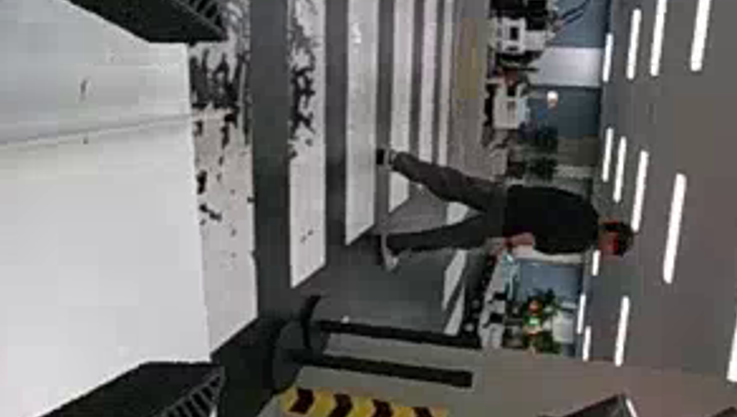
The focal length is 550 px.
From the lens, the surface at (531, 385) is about two hundred seventy centimetres away.
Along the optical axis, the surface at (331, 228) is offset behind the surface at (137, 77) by two hundred fifty-eight centimetres.
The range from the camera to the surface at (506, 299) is one thousand thirty-five centimetres.
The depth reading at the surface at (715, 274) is four hundred thirty-six centimetres.
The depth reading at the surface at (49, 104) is forty-four centimetres.
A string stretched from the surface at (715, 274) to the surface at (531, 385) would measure two hundred seventy-three centimetres.
